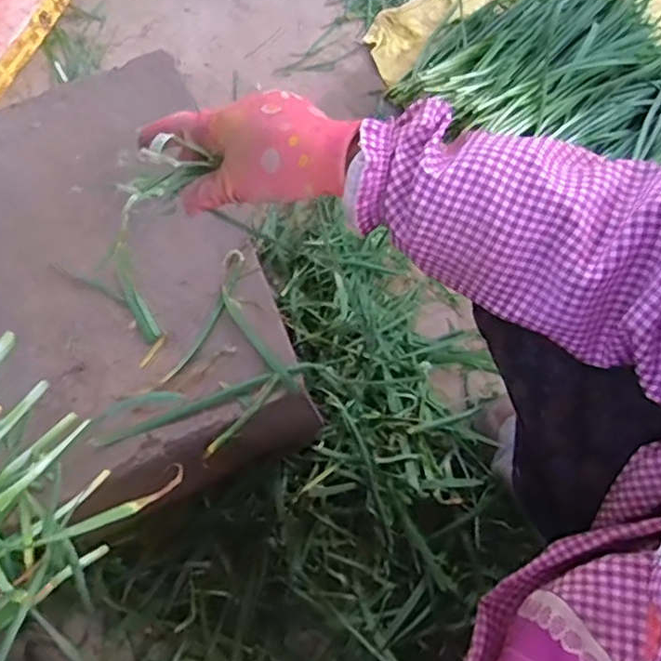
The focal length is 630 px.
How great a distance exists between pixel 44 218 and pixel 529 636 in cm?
54.7

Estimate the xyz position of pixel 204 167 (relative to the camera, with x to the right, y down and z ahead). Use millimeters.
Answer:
(-82, -110, 408)

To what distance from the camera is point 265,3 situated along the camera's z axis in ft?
3.208

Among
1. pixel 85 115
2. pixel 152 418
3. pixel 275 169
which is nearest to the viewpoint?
pixel 275 169

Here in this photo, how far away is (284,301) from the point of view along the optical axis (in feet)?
2.602

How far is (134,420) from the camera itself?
564 mm

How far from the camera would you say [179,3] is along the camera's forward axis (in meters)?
0.998

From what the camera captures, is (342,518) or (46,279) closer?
(46,279)

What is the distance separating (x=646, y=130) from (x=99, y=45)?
82.8 cm

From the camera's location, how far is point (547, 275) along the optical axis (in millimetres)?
362

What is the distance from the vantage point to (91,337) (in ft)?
1.925

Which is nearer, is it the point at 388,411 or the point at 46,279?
the point at 46,279

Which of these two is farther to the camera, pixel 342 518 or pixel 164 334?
pixel 342 518

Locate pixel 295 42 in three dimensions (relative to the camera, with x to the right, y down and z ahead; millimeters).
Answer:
(-56, -464, 954)

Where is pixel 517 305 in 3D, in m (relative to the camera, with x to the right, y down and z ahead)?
(0.116, -0.018, 0.384)

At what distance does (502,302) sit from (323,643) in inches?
16.61

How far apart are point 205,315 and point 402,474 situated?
271mm

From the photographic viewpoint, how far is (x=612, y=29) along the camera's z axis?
0.802 metres

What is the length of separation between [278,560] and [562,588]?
1.202 ft

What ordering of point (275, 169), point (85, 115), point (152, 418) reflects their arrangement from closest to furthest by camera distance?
point (275, 169) → point (152, 418) → point (85, 115)

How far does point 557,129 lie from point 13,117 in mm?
636

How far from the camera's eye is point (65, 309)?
597mm

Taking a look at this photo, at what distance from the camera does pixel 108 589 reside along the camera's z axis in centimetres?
70.3
